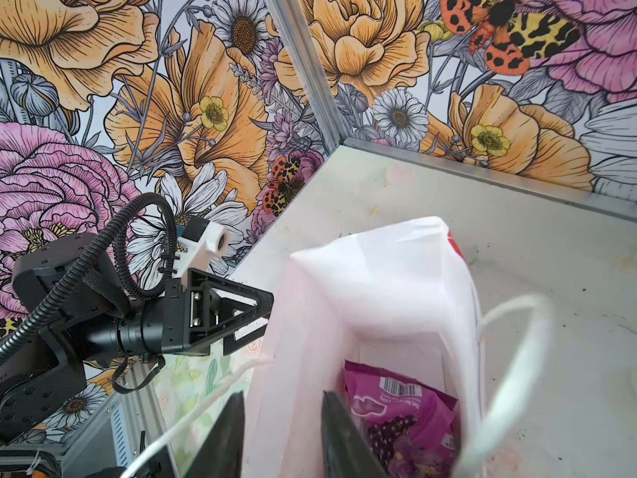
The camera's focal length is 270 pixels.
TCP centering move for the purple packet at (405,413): right by 135 millimeters / down by 185 millimeters
